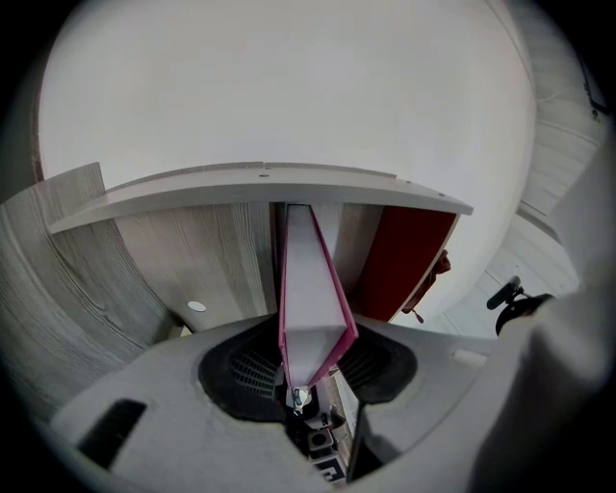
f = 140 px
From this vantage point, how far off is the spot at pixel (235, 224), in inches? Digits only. 8.0
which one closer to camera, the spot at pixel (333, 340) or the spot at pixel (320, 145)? spot at pixel (333, 340)
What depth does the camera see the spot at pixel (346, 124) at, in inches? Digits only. 6.6
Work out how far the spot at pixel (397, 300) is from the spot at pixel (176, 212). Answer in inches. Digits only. 15.9
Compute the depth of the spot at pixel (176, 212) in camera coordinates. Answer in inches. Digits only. 6.8
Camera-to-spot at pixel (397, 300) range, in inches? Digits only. 9.3
